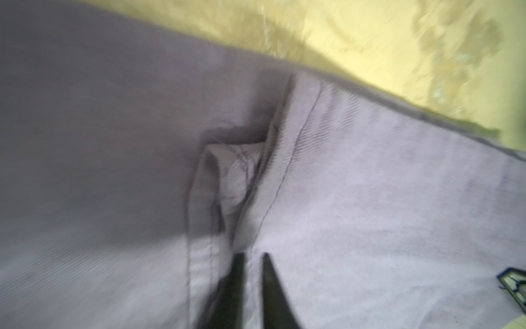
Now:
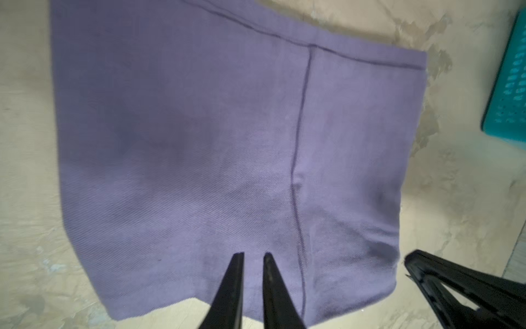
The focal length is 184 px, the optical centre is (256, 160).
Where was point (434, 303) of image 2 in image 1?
moved
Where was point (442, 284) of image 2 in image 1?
moved
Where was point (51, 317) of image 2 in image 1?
out of view
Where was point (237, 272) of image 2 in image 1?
on the gripper
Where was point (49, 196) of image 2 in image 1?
out of view
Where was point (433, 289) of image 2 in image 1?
moved
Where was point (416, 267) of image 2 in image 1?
moved
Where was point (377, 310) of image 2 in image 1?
out of view
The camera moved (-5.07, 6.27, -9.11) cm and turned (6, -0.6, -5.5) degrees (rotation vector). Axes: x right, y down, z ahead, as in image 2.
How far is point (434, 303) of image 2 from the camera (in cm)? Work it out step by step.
Match in image 1: it moved, so can't triangulate
Estimated depth ≈ 15.3 cm
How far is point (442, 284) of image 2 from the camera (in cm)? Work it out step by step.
Match in image 1: it moved, so can't triangulate
Estimated depth ≈ 14.4 cm
